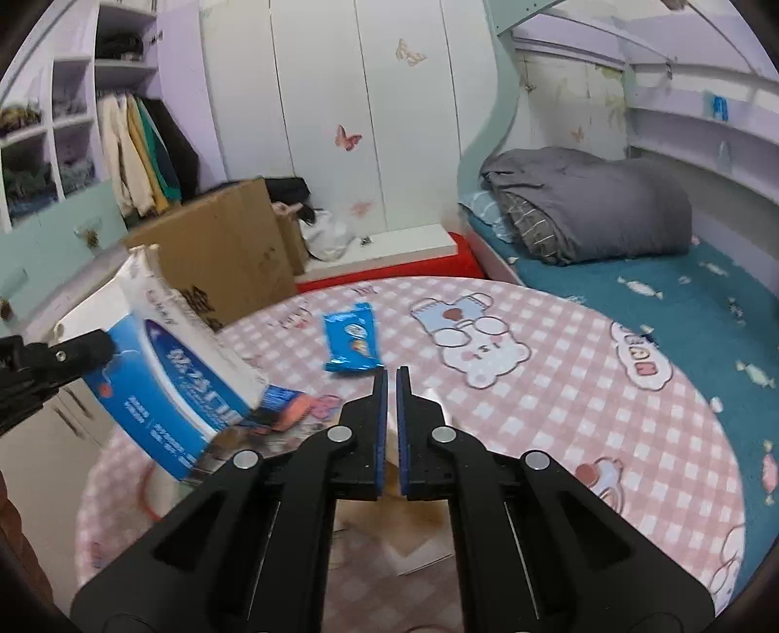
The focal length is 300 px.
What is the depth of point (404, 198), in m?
1.38
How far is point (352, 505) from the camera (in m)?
0.14
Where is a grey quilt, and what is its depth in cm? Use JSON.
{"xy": [584, 205], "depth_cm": 77.0}
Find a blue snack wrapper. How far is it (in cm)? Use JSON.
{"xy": [351, 341], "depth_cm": 26.8}
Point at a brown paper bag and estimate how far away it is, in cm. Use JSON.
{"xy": [389, 525], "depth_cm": 13.1}
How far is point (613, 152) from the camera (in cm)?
122.9
